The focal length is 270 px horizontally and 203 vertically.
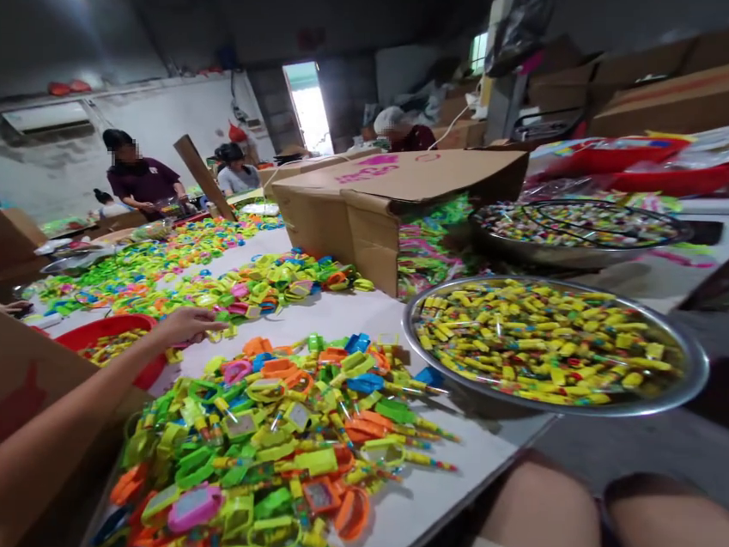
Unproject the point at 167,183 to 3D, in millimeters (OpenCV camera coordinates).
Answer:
(-1502, -921, 1811)

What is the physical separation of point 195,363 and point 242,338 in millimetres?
131

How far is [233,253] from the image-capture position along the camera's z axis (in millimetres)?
1168

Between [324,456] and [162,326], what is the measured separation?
1.124 feet

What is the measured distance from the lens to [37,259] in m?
1.484

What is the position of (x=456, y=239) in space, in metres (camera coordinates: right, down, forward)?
(0.242, -0.120, 0.837)

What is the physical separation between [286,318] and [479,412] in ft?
1.533

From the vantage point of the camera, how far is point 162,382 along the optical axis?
49.2cm

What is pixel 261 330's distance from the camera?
0.652 metres

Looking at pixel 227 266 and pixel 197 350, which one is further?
pixel 227 266

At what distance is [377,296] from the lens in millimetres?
732

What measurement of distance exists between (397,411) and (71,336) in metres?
0.855

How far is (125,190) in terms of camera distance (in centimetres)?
167.9

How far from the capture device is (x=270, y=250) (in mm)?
1205

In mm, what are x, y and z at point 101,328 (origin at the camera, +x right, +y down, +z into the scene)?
(-694, 193, 564)

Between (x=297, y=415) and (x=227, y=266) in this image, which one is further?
(x=227, y=266)

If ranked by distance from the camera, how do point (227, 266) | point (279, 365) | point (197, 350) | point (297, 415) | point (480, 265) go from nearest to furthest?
point (297, 415), point (279, 365), point (197, 350), point (480, 265), point (227, 266)

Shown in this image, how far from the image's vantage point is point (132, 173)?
5.289 feet

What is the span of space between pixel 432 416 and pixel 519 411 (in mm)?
117

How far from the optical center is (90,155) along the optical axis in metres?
2.804

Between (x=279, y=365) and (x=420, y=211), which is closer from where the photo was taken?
(x=279, y=365)

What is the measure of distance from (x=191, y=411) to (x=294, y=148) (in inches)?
198.27

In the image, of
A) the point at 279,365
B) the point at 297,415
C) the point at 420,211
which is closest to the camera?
the point at 297,415
